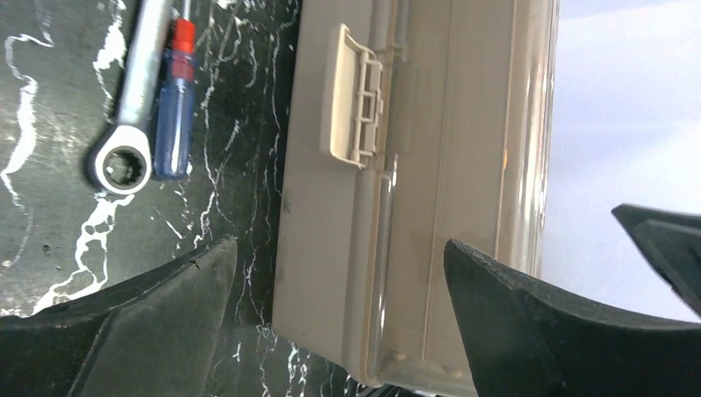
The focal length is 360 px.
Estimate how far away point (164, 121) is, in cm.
22.6
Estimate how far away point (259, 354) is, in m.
0.33
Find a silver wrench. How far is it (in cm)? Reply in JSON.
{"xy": [122, 165], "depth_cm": 21.6}
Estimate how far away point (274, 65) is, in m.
0.32
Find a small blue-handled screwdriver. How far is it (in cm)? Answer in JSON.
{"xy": [174, 128], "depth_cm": 22.7}
